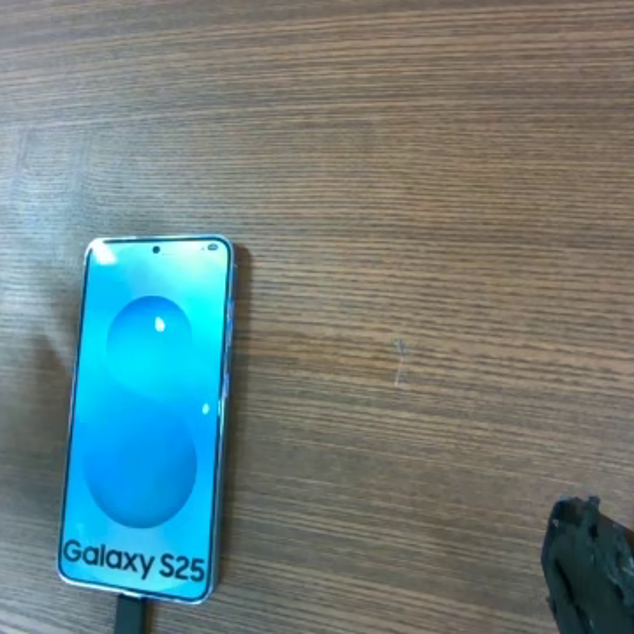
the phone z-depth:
0.229 meters
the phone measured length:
0.145 meters
